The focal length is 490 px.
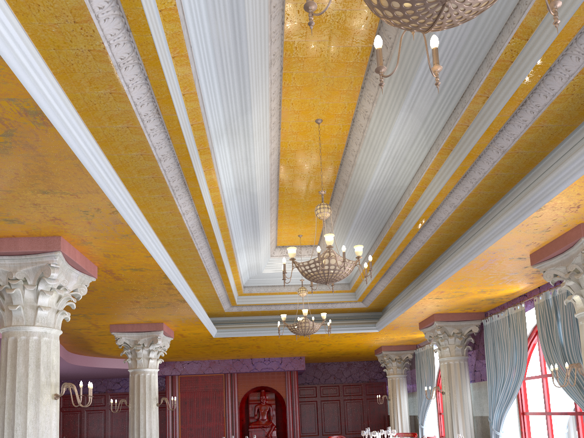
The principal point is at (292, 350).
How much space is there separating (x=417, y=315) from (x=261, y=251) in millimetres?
3449

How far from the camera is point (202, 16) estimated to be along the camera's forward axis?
3723mm

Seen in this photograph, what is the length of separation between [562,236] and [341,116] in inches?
116

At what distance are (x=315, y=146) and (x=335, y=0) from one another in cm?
236

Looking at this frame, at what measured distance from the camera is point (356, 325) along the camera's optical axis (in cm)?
1184

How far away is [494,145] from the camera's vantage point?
476 centimetres

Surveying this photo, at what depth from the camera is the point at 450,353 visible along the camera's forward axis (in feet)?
33.3

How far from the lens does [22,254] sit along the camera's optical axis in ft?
16.4

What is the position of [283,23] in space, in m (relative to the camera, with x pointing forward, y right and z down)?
(4.51, -0.08, -3.02)

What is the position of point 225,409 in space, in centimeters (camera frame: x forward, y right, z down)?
(1662, -226, 202)

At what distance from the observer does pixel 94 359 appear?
14352mm

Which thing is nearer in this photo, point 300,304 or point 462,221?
point 462,221

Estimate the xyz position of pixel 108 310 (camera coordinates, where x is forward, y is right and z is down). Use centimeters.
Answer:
(840, -315, -68)

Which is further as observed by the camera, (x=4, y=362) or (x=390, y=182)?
(x=390, y=182)

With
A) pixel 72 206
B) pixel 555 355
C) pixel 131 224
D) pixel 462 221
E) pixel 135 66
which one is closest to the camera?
pixel 135 66

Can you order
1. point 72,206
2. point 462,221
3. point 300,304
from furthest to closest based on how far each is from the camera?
1. point 300,304
2. point 462,221
3. point 72,206

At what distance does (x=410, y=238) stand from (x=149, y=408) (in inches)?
234

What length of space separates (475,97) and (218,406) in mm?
13513

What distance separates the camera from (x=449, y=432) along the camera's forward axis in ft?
33.0

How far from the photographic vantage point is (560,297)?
7256 mm

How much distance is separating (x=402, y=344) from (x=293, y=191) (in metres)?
7.76

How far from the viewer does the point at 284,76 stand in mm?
5241

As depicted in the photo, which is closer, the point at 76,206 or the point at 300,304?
the point at 76,206
